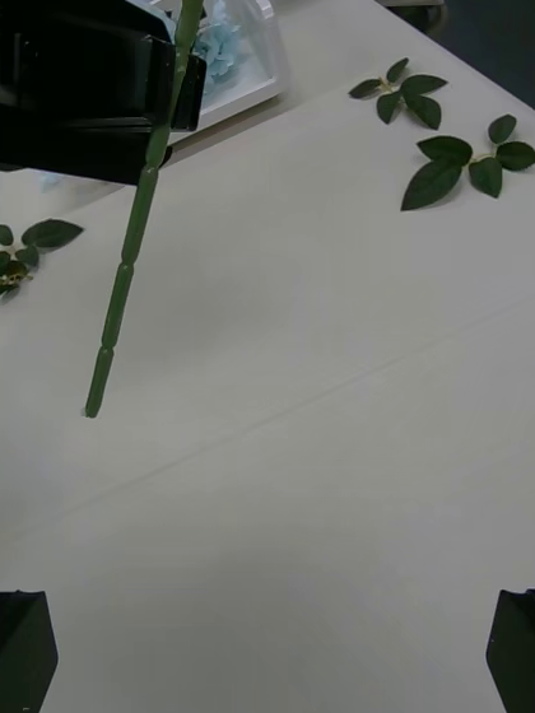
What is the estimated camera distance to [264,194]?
2.079 ft

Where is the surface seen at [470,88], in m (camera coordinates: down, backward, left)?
(-0.332, -0.619, -0.252)

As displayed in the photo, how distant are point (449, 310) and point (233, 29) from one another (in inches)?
23.96

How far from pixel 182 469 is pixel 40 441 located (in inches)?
7.17

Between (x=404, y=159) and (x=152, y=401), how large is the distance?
400 mm

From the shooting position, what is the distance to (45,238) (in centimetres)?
72.4

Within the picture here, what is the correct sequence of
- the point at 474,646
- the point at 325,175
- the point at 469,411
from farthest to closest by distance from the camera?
the point at 325,175 → the point at 469,411 → the point at 474,646

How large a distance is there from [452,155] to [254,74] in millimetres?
401

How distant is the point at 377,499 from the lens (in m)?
0.388

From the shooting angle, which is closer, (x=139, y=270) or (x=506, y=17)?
(x=139, y=270)

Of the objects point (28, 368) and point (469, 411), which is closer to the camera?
point (469, 411)

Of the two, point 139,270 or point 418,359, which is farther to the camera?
point 139,270

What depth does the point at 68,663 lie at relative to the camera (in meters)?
0.393

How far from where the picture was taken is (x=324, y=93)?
2.346 ft

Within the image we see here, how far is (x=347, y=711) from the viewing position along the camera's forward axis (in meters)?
0.321

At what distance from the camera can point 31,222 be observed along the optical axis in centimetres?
78.4

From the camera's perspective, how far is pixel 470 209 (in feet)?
1.689

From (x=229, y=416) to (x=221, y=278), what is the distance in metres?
0.182

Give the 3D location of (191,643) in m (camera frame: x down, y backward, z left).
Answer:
(0.216, -0.373, 0.057)

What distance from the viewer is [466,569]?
1.125 feet

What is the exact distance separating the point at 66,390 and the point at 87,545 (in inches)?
7.28

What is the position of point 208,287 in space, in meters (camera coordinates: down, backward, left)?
(-0.080, -0.575, 0.068)

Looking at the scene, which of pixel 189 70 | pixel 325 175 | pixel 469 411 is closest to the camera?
pixel 189 70
